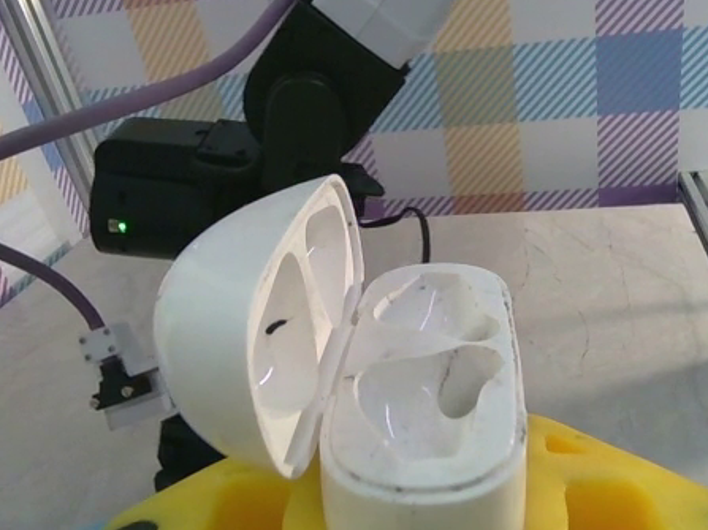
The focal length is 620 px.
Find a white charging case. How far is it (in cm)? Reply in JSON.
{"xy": [425, 473], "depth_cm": 5.3}
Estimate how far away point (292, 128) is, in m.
0.262
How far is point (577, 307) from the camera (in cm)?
51.4
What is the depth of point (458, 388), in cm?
6.8
